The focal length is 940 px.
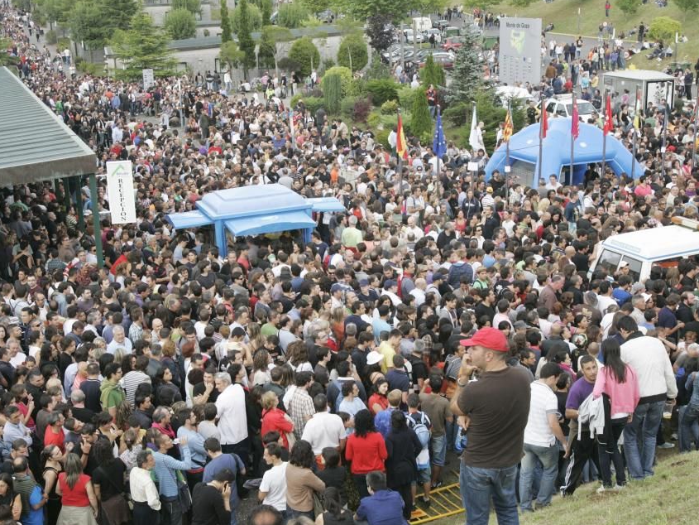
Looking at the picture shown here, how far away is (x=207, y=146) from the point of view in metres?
29.2

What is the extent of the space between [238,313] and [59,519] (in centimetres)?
371

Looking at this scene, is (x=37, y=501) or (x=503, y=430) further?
(x=37, y=501)

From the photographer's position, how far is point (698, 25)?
5314 centimetres

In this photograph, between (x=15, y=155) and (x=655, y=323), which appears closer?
(x=655, y=323)

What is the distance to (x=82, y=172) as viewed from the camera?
51.4 feet

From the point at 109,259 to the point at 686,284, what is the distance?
394 inches

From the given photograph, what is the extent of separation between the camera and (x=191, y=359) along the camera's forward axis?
1016 centimetres

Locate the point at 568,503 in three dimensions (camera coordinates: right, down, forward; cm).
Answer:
(196, 216, 848)

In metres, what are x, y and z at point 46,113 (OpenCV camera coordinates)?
(-6.78, -3.35, 21.06)

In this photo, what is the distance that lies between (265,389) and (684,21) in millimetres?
51393

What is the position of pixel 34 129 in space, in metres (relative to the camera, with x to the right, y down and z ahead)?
(-6.22, -2.62, 18.55)

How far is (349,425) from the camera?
906cm

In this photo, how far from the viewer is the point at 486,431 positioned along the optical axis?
20.3 ft

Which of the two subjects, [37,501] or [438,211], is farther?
[438,211]

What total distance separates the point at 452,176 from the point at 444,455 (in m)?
13.9

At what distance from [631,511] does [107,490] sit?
4.52m

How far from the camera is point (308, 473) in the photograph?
7.88m

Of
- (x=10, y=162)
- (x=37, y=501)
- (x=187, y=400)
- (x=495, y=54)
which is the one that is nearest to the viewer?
(x=37, y=501)

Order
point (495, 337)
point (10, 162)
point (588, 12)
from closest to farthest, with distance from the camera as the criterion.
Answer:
point (495, 337) < point (10, 162) < point (588, 12)

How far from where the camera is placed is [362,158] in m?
25.4

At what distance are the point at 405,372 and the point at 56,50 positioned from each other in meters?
69.8

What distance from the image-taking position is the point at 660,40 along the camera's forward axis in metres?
50.8
